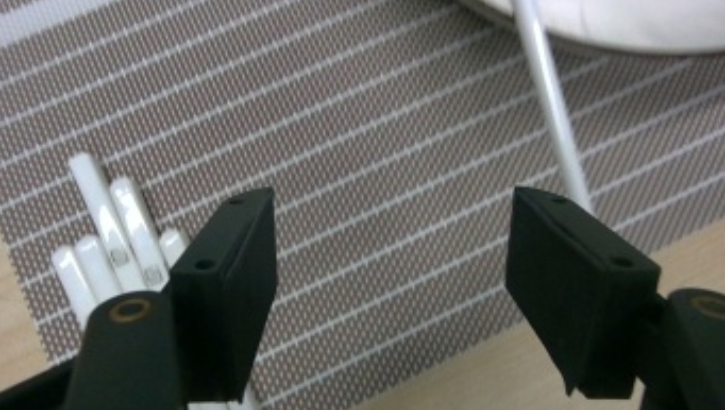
| the spot at column 194, row 154 camera range (centimetres) | 14.7 |
| direct distance the spot at column 592, row 296–the spot at column 390, row 209 (centimetres) | 8.1 |
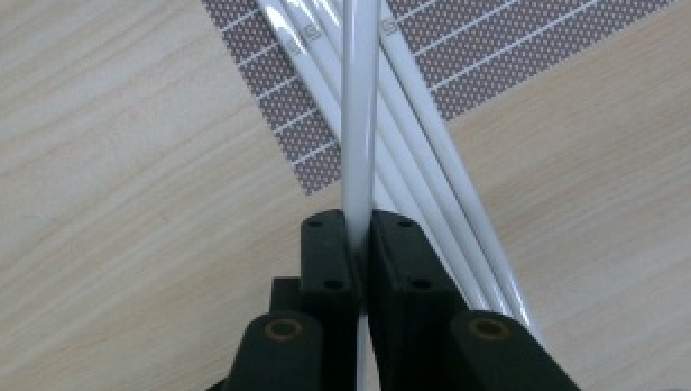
| the spot at column 470, row 385 camera range (centimetres) | 6.4 |
| direct distance the spot at column 164, row 358–the spot at column 579, row 297 (centimetres) | 15.4 |
